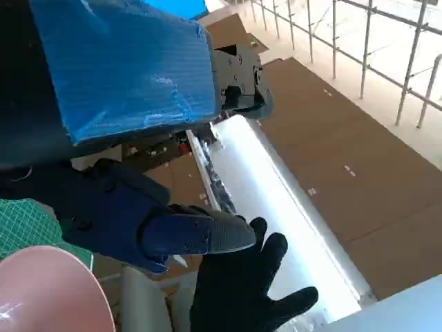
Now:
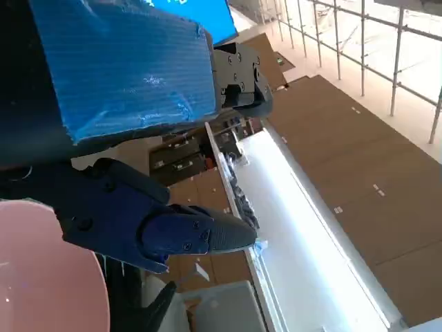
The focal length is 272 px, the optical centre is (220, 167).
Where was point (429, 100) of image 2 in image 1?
[396, 82]
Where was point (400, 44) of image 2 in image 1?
[369, 26]
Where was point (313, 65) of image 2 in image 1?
[286, 47]
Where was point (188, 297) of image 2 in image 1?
[166, 285]
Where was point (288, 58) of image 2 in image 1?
[261, 40]
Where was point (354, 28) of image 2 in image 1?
[326, 9]
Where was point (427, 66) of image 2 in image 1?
[394, 49]
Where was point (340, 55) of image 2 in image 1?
[313, 37]
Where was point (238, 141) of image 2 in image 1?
[213, 126]
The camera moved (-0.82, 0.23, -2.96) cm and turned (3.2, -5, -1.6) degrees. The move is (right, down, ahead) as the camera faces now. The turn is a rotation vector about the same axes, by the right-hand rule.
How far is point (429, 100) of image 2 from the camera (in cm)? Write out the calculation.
Match in image 1: (396, 82)
Lens distortion: small
Corrected for the turn = (396, 82) rotated by (-3.2, 5, 1.6) degrees = (431, 99)
Parallax in x = 431 − 429 = 2 px, too small to triangulate
Depth ≈ 261.0 cm
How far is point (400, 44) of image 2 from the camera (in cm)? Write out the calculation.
Match in image 1: (369, 26)
Lens distortion: small
Corrected for the turn = (369, 26) rotated by (-3.2, 5, 1.6) degrees = (401, 42)
Parallax in y = 42 − 44 = -2 px, too small to triangulate
Depth ≈ 282.9 cm
